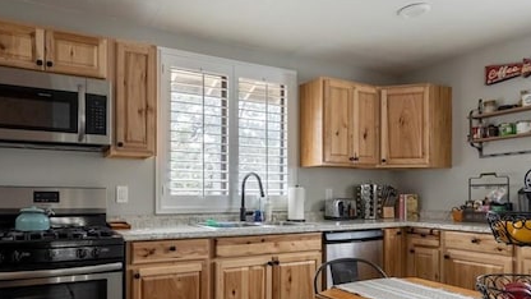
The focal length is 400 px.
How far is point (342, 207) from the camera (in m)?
3.963
